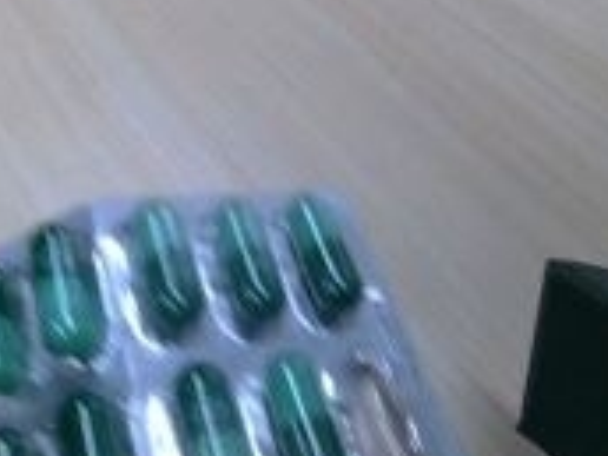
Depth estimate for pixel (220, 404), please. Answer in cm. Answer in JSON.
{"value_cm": 10.9}
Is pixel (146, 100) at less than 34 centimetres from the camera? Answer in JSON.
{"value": true}
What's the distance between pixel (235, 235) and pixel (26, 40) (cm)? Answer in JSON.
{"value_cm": 6.8}
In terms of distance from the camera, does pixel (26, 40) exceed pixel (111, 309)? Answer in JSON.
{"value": true}
